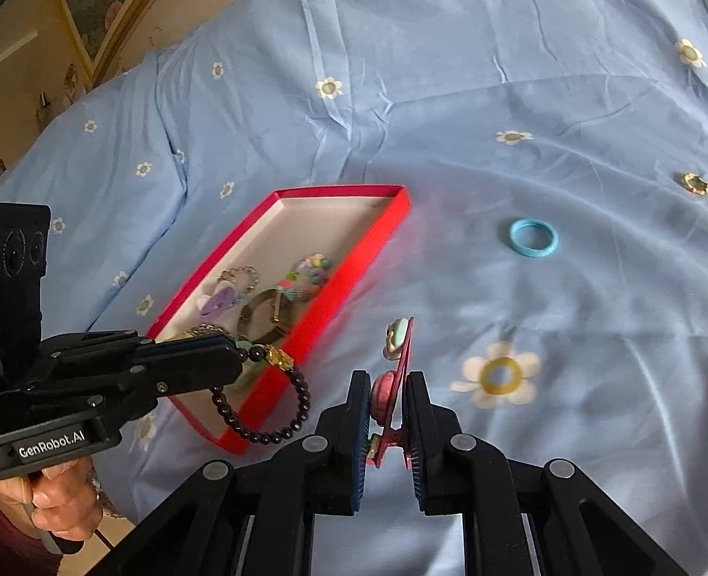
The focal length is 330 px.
Prompt: Estimate depth: the pink hair clip at pixel (396, 389). Answer in millimetres.
Response: 111mm

Prompt: Which is further into the scene, point (646, 379) or point (330, 460)?
Response: point (646, 379)

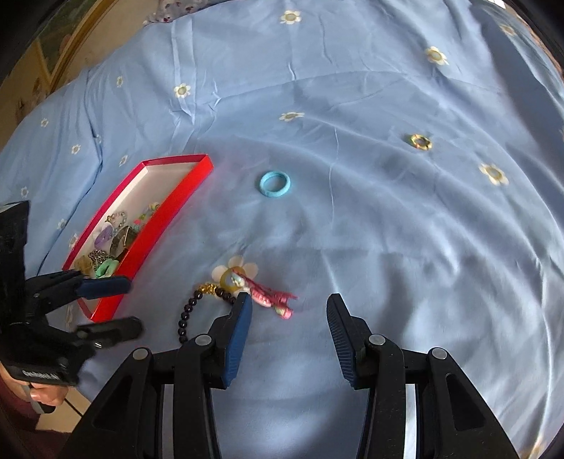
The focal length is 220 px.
Prompt: Estimate depth: the sheet at pixel (390, 246). Answer in millimetres.
Response: 156mm

Prompt: Which is further into the scene, the shallow red box at pixel (140, 246) or the pink hair clip at pixel (270, 299)?
Response: the shallow red box

